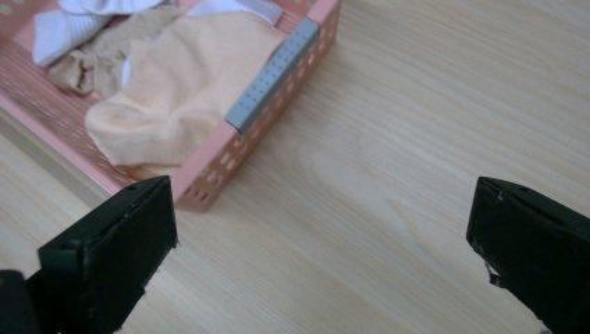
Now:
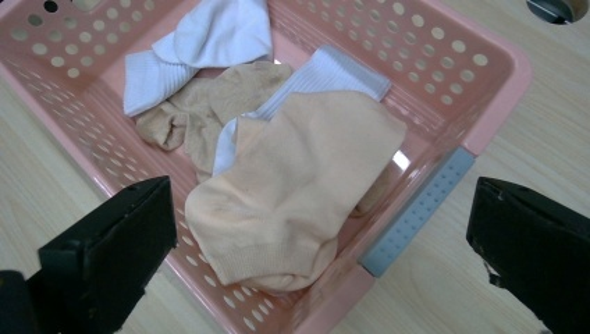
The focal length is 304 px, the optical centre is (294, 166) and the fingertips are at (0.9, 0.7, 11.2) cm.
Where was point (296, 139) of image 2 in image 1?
[184, 50]
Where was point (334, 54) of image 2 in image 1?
out of view
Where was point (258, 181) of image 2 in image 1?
[151, 89]
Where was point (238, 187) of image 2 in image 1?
[136, 99]
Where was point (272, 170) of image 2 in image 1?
[162, 77]
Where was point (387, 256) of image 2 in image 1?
[246, 108]
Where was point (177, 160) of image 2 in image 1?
[92, 102]
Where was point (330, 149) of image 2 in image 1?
[218, 58]
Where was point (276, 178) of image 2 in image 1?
[167, 85]
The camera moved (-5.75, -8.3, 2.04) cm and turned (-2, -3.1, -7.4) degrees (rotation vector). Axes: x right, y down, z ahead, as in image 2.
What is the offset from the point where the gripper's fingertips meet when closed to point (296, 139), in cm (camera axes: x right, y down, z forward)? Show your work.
In image 1: (184, 50)
Lens distortion: small
Without the rotation = (184, 50) rotated by (2, 3.1, 7.4) degrees = (217, 28)
Parallax in y = 28 - 139 = -111 px
Pixels from centre = 28 - 166 = -138 px
Depth = (focal length * move down - pixels from centre * move ahead) / parallax = (304 * (-8.3) - (-138) * 2.04) / (-111) = (-2523.2 - (-281.52)) / (-111) = -2241.68 / (-111) = 20.2 cm
Right of the camera = (x - centre x) * depth / focal length = (296 - 294) * 20.2 / 304 = 0.1 cm
Down from the camera = (y - centre y) * depth / focal length = (139 - 166) * 20.2 / 304 = -1.8 cm
From the fingertips = (right, down, depth) - fingertips = (0.1, -1.8, 20.2) - (0.9, 0.7, 11.2) = (-0.8, -2.5, 9.0) cm
Is that point where the fingertips would close? no
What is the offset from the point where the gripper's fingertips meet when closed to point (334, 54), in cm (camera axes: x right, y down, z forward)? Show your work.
In image 1: out of view, so can't triangulate
Depth by eye ~ 25.3 cm
Right of the camera = (x - centre x) * depth / focal length = (334 - 294) * 25.3 / 304 = 3.3 cm
Down from the camera = (y - centre y) * depth / focal length = (54 - 166) * 25.3 / 304 = -9.3 cm
From the fingertips = (right, down, depth) - fingertips = (3.3, -9.3, 25.3) - (0.9, 0.7, 11.2) = (2.4, -10.0, 14.1) cm
Is that point where the fingertips would close? no
